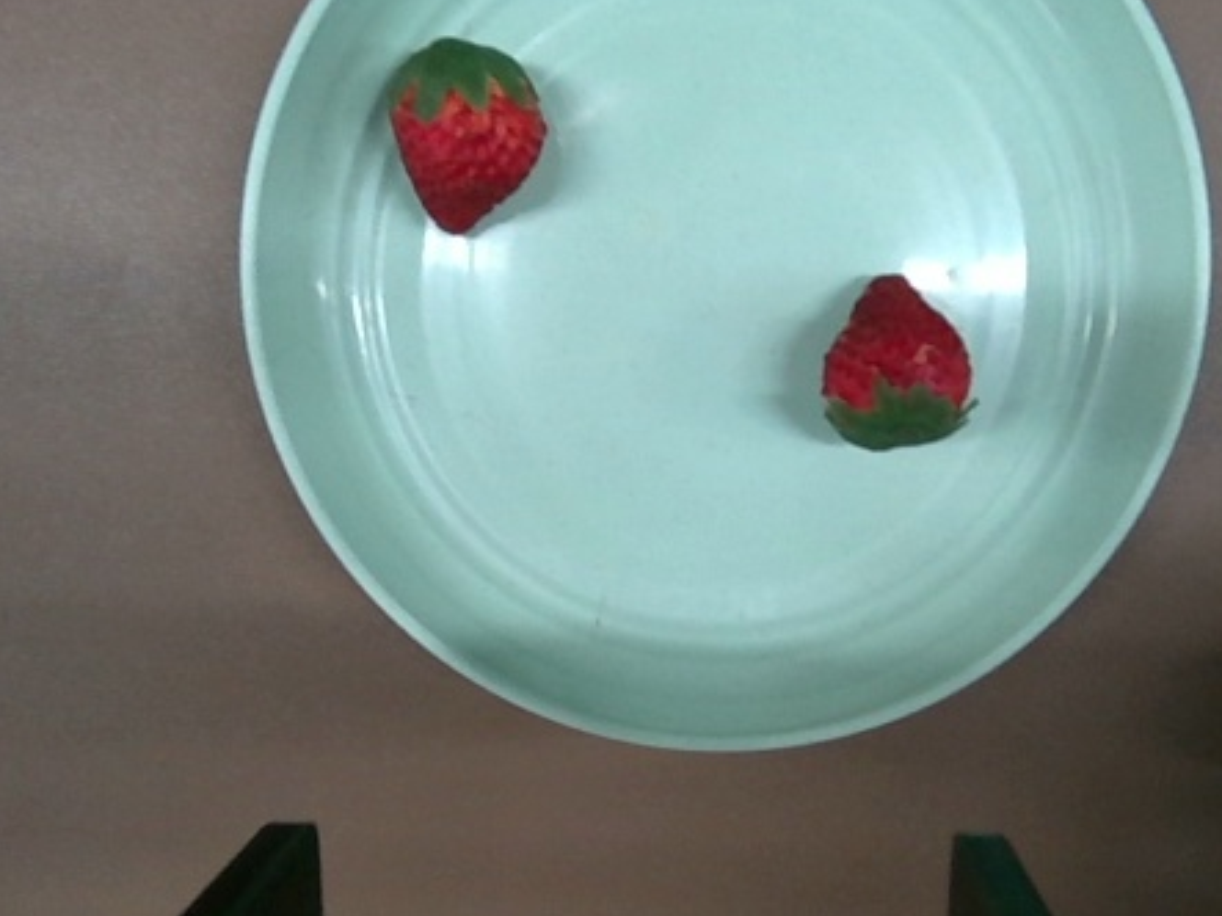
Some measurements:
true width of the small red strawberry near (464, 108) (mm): 29
